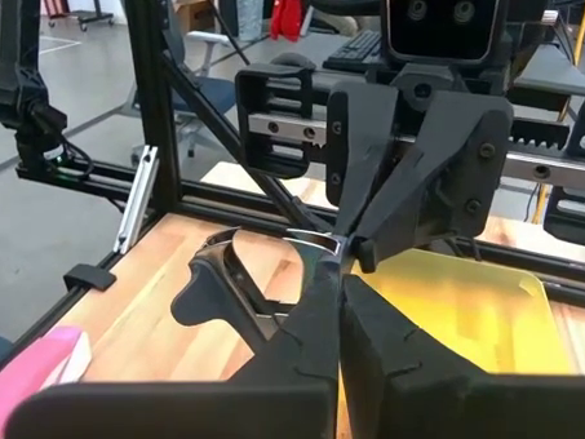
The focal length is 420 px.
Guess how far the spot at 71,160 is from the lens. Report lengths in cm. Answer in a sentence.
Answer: The spot at 71,160 lies at roughly 69.6 centimetres from the camera.
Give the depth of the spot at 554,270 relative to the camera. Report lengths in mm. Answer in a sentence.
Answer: The depth of the spot at 554,270 is 552 millimetres.
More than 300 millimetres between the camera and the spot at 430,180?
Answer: No.
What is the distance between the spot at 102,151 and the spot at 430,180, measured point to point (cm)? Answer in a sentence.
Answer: The distance separating the spot at 102,151 and the spot at 430,180 is roughly 270.3 centimetres.
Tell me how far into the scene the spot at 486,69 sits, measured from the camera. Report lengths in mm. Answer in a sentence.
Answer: The camera is separated from the spot at 486,69 by 170 millimetres.
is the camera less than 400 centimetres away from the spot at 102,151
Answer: Yes.
